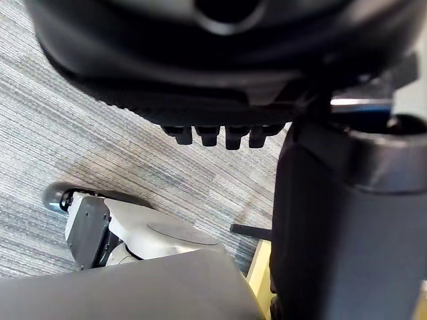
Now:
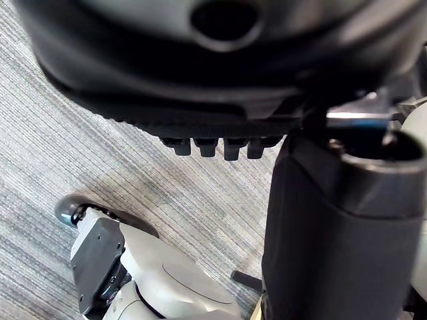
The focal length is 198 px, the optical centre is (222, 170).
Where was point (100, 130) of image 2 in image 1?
[62, 112]
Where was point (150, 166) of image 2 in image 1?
[126, 140]
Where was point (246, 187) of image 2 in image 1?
hidden
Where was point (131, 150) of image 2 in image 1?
[101, 127]
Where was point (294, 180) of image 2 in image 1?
on the gripper
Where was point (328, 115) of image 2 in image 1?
moved
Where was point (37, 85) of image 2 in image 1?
out of view
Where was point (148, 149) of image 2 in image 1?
[120, 123]
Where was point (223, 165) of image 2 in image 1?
hidden
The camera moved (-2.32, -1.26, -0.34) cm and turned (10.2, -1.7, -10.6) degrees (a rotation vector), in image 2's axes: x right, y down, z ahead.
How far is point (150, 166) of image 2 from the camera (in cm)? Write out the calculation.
Same point in image 1: (126, 140)
Lens distortion: small
With the camera's turn undone = (126, 140) rotated by (-10.2, 1.7, 10.6) degrees = (139, 159)
Shift in x = 139 - 150 = -11 px
Pixels from centre = 139 - 222 = -83 px
Depth = (focal length * move right - pixels from centre * move ahead) / shift = (198 * (-2.32) - (-83) * (-0.34)) / (-11) = (-459.36 - 28.22) / (-11) = -487.58 / (-11) = 44.3 cm
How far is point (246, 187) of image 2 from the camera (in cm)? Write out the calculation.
Same point in image 1: hidden, so can't triangulate
Estimated depth ≈ 53.4 cm
